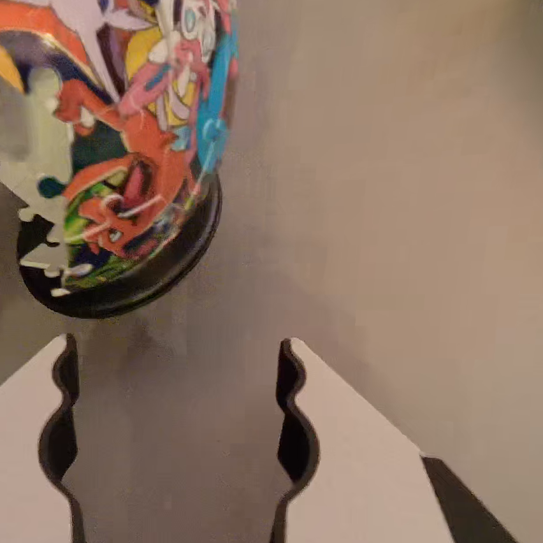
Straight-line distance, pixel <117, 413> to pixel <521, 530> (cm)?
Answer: around 12.4 cm
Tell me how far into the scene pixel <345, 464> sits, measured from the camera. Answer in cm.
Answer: around 8.8 cm
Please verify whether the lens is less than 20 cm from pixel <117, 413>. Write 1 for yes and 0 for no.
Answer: 1
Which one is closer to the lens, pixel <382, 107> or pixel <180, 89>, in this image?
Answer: pixel <180, 89>
